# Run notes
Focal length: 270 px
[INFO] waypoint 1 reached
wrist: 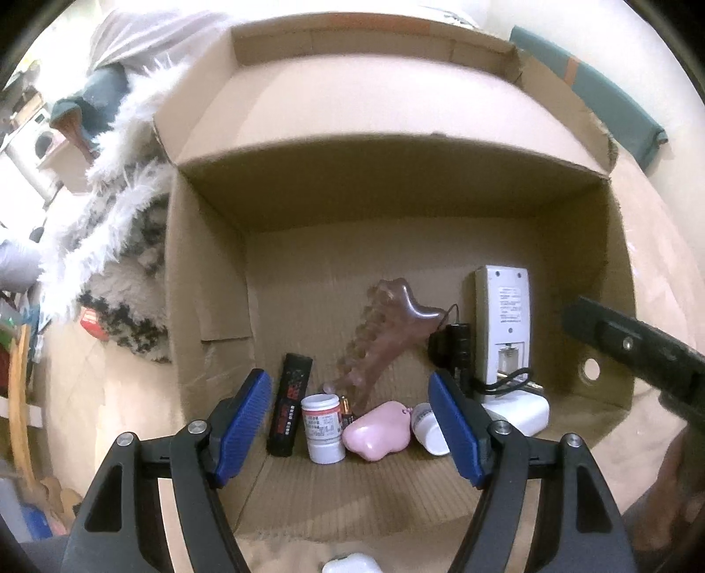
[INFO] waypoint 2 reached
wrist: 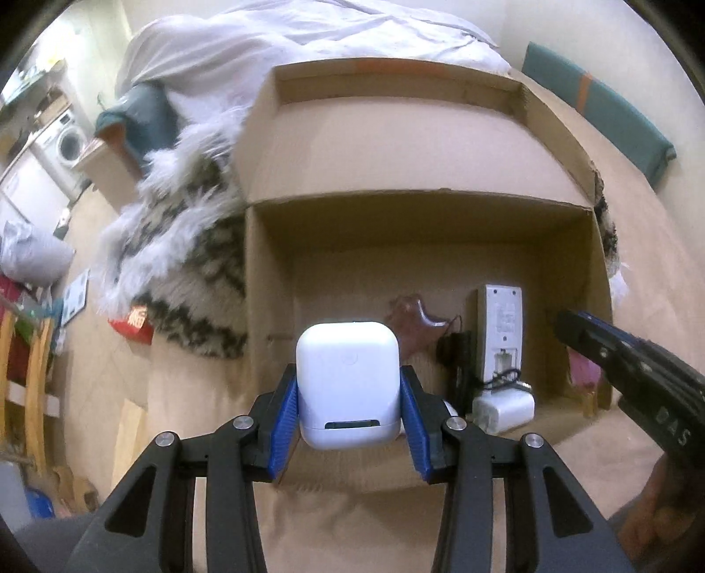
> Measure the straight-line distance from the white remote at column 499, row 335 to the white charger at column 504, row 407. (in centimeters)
7.3 centimeters
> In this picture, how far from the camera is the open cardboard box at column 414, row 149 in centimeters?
17.6 centimeters
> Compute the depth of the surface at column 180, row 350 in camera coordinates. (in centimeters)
26.7 centimeters
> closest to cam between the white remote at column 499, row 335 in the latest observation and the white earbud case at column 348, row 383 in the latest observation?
the white earbud case
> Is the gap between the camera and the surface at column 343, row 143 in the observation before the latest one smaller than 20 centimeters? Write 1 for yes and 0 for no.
1
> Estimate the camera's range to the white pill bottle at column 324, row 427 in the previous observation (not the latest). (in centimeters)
16.6 centimeters
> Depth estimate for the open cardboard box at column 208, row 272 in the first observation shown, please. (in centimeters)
13.0 centimeters
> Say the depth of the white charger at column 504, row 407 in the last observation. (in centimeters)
17.8 centimeters
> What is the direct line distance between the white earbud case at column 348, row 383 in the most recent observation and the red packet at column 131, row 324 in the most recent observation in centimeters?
92.5 centimeters
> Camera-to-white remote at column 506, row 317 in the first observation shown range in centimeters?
18.5 centimeters
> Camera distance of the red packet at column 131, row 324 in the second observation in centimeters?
67.9 centimeters
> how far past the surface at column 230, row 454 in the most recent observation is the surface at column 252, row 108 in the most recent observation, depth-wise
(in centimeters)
9.9 centimeters
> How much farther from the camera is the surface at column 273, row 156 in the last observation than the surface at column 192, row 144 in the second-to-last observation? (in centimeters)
7.5 centimeters
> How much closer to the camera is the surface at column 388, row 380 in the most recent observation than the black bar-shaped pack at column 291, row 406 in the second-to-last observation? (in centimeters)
8.1 centimeters
